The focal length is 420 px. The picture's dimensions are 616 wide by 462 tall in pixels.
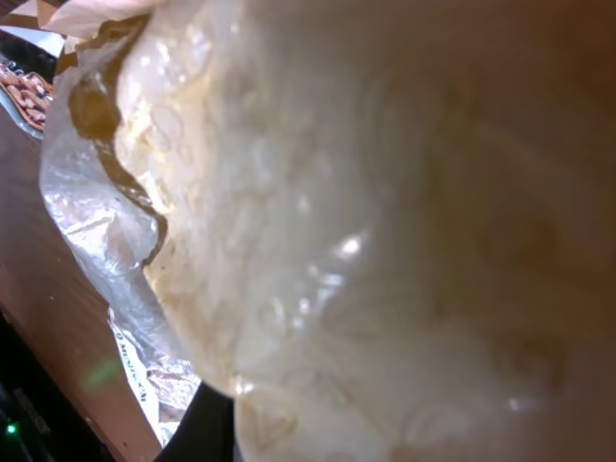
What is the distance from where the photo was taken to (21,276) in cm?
25.9

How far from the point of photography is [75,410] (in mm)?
290

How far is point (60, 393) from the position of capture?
0.296m

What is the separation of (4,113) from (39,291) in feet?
0.384

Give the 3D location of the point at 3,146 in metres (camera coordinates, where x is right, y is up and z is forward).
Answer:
(-0.158, 0.044, 0.201)

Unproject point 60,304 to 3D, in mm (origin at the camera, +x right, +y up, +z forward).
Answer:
(-145, -43, 230)

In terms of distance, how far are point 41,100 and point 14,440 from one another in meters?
0.253

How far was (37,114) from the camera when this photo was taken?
0.165m

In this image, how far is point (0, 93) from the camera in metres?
0.176

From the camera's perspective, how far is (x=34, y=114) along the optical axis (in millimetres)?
166

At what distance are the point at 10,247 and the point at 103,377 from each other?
0.351 ft

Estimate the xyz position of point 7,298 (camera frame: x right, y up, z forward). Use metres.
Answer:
(-0.233, -0.052, 0.300)

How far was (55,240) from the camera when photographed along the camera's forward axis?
7.96 inches

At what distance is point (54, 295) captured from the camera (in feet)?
0.763

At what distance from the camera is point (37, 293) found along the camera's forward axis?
9.85 inches
